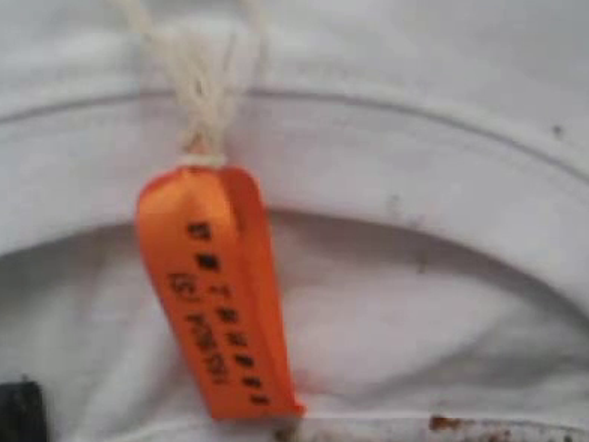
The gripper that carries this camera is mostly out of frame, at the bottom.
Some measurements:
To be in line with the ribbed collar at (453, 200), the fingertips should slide two centimetres to the right.
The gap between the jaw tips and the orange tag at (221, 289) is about four centimetres.
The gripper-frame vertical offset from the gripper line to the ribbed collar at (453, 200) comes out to four centimetres up.
